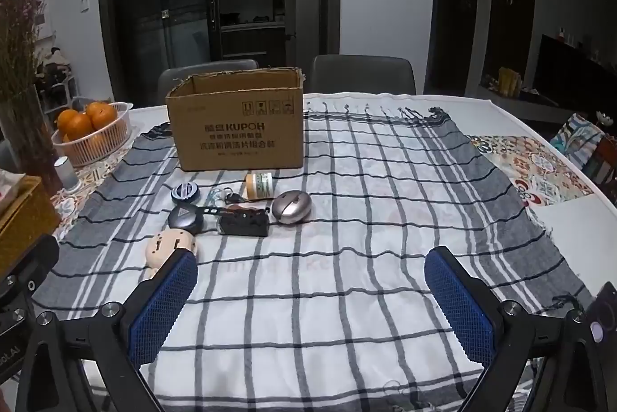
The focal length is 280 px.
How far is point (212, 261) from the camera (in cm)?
32.2
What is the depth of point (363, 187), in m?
0.447
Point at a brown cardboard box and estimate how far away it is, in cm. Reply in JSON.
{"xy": [242, 119], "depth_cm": 42.9}
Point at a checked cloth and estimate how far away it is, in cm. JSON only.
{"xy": [314, 331], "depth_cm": 24.7}
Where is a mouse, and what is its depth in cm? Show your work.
Location: (292, 206)
Opposite edges: (271, 207), (311, 207)
Apparent span = 311 − 271 = 40 px
Actual span ≈ 5.6 cm
Distance = focal length × actual span ÷ apparent span = 280 × 5.6 ÷ 40 = 39.2 cm
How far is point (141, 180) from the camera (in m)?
0.464
